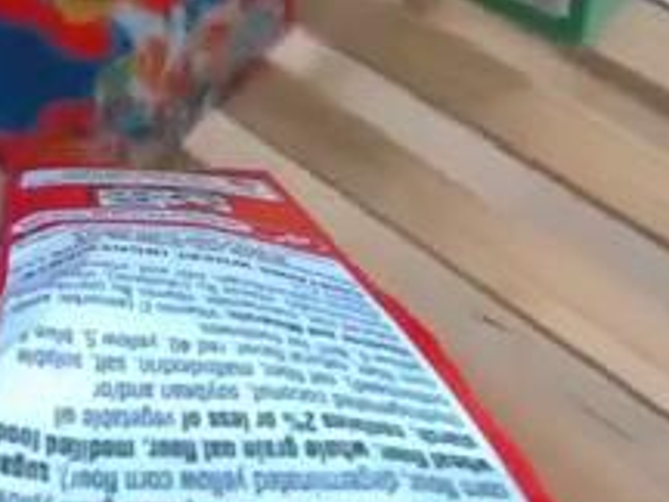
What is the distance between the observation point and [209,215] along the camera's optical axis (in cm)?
11.0

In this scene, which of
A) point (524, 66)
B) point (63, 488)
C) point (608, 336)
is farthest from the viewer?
point (524, 66)

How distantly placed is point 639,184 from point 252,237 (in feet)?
0.409

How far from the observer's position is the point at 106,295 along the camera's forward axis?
86 millimetres

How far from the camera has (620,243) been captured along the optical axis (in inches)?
8.14

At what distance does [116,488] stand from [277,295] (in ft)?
0.109

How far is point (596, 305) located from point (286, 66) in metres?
0.082

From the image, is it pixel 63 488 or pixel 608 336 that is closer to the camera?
pixel 63 488

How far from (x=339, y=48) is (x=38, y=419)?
0.174 metres

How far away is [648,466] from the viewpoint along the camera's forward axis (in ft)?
0.623

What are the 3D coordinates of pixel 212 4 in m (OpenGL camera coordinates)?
(-0.025, 0.048, -0.202)

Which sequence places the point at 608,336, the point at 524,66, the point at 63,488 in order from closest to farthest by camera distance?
the point at 63,488 < the point at 608,336 < the point at 524,66

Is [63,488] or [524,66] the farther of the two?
[524,66]

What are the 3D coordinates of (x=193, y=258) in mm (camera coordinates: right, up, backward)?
(-14, -1, -97)

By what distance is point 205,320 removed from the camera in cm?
8.4

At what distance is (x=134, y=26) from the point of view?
0.188 meters

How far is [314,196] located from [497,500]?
0.152 meters

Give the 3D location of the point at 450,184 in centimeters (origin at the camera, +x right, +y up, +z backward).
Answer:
(2.2, 1.3, -21.4)

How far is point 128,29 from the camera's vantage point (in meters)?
0.187

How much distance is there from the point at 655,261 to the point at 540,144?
0.032 metres

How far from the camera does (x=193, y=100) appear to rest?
218 millimetres

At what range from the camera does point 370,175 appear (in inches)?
8.51
